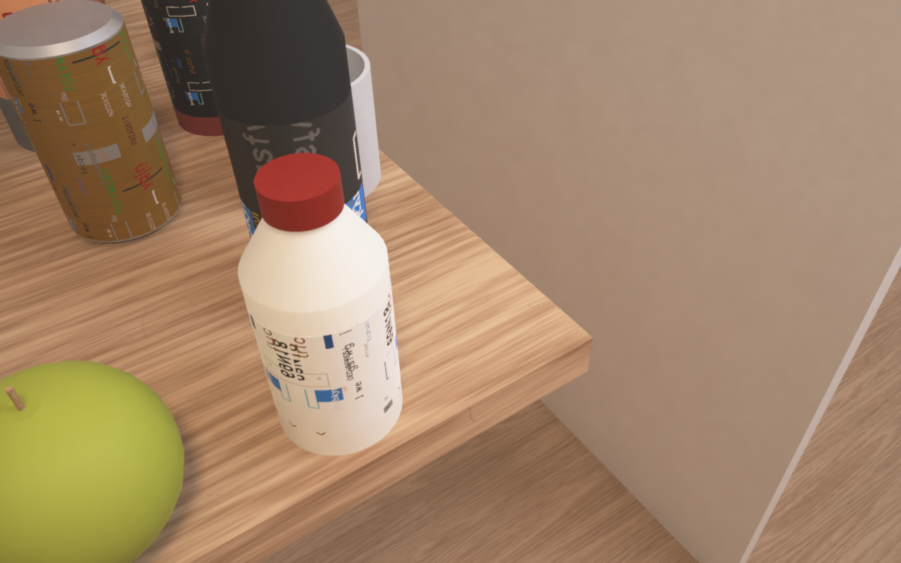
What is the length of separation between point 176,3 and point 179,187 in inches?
4.50

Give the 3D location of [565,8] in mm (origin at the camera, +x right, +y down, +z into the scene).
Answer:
(117, -278, 745)

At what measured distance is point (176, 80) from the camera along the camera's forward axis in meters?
0.498

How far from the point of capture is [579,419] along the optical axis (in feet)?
3.488

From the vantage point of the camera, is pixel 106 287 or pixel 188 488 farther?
pixel 106 287

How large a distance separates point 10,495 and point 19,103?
227 millimetres

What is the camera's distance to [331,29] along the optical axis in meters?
0.302

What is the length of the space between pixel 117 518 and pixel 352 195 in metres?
0.172

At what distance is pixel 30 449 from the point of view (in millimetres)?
237

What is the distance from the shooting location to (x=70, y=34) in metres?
0.362

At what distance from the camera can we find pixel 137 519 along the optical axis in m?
0.254

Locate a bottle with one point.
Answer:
(321,309)

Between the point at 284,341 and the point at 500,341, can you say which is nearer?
the point at 284,341

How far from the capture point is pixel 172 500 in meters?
0.271

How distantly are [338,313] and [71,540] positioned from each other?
0.114m

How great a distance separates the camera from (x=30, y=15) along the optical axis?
38.0 centimetres

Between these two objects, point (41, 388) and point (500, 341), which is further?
point (500, 341)

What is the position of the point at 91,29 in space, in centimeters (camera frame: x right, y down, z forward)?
(-17.9, -12.6, 36.6)
